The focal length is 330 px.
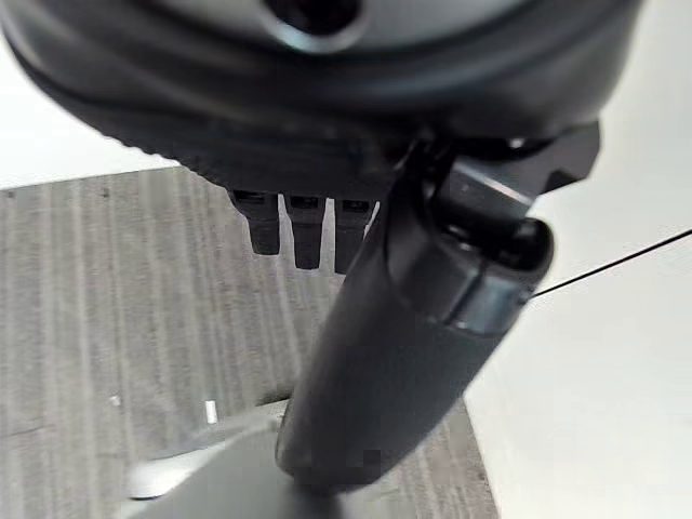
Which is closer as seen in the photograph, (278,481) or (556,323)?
(278,481)

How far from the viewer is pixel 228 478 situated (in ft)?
0.382

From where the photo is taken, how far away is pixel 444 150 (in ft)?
0.176

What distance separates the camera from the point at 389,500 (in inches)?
19.00

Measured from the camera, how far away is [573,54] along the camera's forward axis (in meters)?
0.041

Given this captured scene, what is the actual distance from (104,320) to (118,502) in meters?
0.267

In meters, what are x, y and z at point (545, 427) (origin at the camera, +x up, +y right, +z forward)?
(-0.199, 0.236, 0.421)

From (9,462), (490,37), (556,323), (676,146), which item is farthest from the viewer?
(9,462)

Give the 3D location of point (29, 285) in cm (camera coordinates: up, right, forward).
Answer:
(-2.2, -52.9, 52.1)

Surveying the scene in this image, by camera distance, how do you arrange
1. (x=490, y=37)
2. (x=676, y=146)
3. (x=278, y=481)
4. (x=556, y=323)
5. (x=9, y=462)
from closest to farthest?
(x=490, y=37) < (x=278, y=481) < (x=676, y=146) < (x=556, y=323) < (x=9, y=462)

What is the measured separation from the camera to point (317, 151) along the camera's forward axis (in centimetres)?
6.2

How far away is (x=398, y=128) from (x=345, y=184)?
0.075 feet

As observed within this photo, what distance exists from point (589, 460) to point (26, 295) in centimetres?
81.3

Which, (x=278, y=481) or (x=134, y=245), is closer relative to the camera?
(x=278, y=481)

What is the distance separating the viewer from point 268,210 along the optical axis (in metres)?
0.111

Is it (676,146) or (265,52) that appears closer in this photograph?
(265,52)

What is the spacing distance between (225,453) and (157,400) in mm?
470

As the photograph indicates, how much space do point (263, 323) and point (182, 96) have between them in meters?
0.549

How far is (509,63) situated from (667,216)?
0.867 ft

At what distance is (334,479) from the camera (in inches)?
3.57

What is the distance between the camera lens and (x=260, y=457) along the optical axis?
4.73 inches

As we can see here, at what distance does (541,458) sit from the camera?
44.7 cm

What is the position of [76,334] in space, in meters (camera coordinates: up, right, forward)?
(-0.098, -0.446, 0.515)
